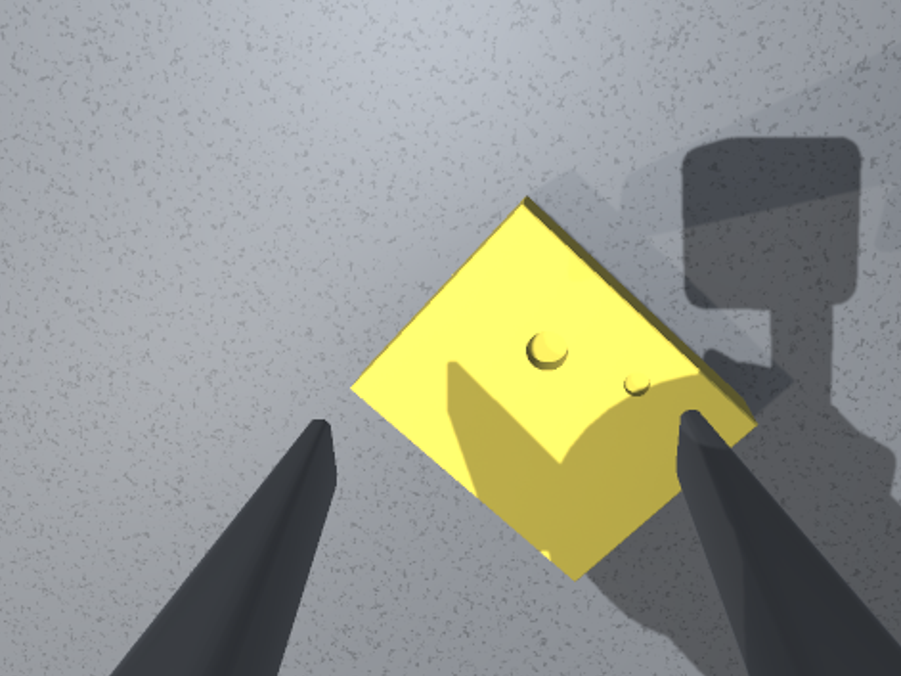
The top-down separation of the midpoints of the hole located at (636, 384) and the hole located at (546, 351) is 25 mm.
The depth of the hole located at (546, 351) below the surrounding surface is 6 mm.
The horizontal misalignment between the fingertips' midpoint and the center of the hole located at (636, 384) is 30 mm.
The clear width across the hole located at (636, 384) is 7 mm.
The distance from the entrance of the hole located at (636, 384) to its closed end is 3 mm.
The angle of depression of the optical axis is 69°.
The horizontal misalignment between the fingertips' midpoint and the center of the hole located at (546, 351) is 6 mm.
